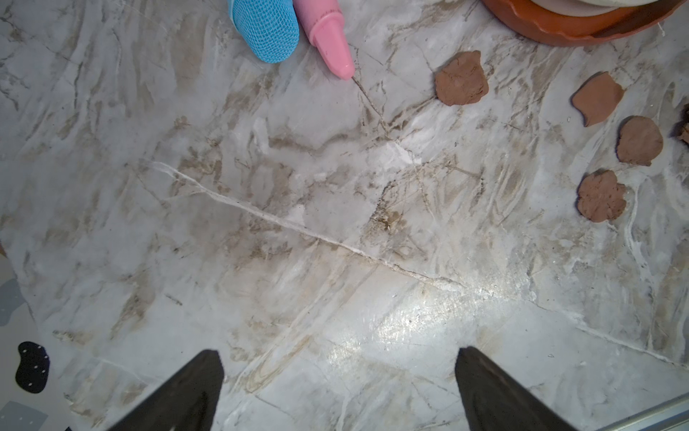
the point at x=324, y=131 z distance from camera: 0.213 meters.
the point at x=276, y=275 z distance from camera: 0.216 meters.
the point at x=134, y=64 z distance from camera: 0.210 meters.
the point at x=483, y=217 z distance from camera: 0.217 meters.
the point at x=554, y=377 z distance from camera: 0.221 meters.
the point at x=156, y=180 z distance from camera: 0.212 meters.
